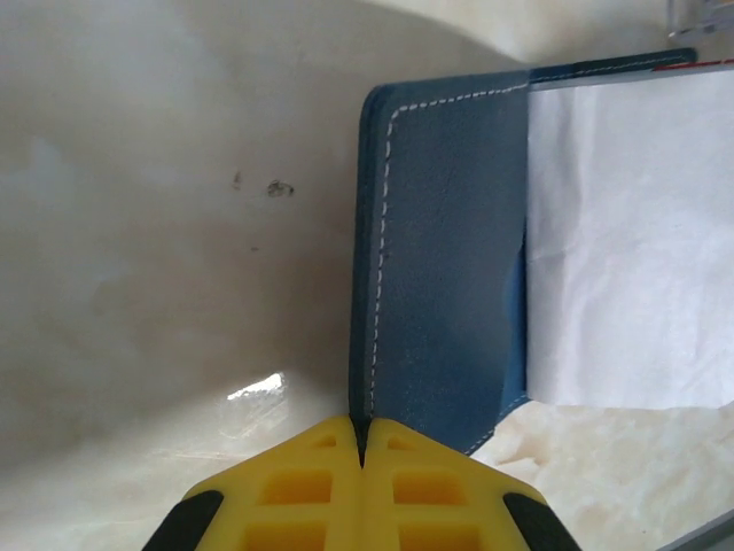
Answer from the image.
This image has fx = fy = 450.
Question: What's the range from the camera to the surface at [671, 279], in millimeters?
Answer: about 120 mm

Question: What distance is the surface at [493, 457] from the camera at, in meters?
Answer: about 0.16 m

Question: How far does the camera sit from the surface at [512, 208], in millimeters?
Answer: about 123 mm

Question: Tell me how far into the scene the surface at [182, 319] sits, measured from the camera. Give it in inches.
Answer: about 4 in

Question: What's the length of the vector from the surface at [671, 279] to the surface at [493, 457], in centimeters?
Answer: about 8 cm

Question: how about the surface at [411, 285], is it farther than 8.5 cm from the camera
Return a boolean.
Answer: true

